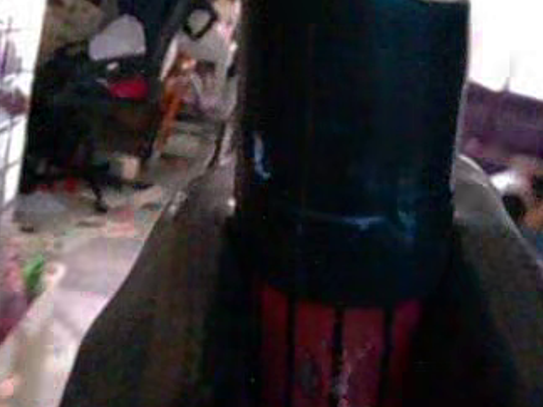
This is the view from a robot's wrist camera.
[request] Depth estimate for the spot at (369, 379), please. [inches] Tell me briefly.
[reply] Roughly 2.8 inches from the viewpoint.
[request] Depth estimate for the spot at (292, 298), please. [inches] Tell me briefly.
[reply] Roughly 2.7 inches from the viewpoint.
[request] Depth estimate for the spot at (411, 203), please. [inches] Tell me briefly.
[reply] Roughly 2.5 inches from the viewpoint.
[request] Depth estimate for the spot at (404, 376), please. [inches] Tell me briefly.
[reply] Roughly 2.9 inches from the viewpoint.
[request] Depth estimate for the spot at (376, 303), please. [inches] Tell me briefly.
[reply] Roughly 2.6 inches from the viewpoint.
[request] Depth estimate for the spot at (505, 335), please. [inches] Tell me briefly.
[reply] Roughly 2.5 inches from the viewpoint.
